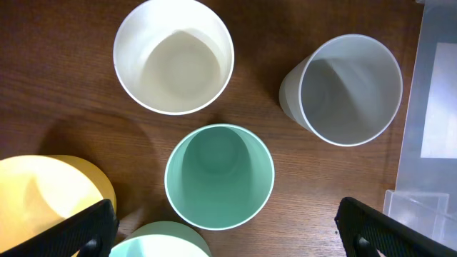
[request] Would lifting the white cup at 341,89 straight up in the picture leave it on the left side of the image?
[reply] No
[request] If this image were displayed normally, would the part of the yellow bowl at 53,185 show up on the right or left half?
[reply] Left
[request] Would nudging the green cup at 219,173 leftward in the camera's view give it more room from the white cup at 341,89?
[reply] Yes
